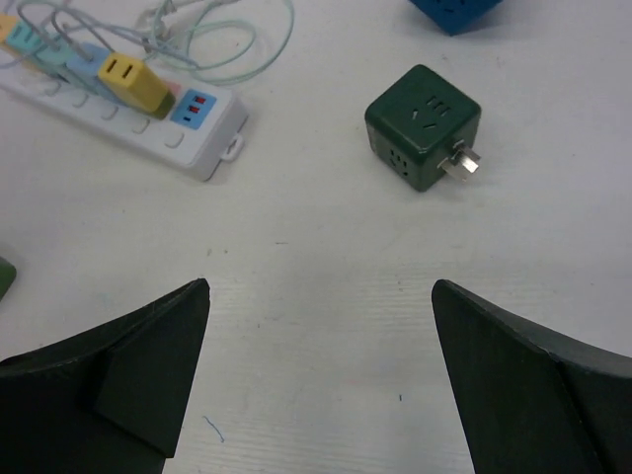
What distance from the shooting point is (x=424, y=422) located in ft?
0.81

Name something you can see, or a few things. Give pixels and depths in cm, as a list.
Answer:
- yellow plug (129, 78): 29.6 cm

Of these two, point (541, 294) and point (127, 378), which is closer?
point (127, 378)

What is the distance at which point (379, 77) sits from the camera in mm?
331

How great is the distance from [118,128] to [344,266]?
0.24 metres

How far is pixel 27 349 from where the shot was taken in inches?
13.11

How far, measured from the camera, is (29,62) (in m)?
0.37

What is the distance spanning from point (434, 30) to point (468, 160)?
14.9cm

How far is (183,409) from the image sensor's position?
123 mm

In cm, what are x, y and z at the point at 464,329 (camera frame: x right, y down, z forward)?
(4.4, 2.7, 12.0)

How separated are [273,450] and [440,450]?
11.1 cm

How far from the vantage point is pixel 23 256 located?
365 millimetres

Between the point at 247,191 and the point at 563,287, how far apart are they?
9.65 inches

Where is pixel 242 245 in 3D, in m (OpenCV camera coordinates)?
(-0.066, 0.002, 0.314)

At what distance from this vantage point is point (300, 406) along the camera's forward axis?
26.7 cm

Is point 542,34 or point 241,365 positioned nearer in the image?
point 241,365

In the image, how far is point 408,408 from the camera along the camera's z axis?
252 mm

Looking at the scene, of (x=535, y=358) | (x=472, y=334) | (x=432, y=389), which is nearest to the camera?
(x=535, y=358)
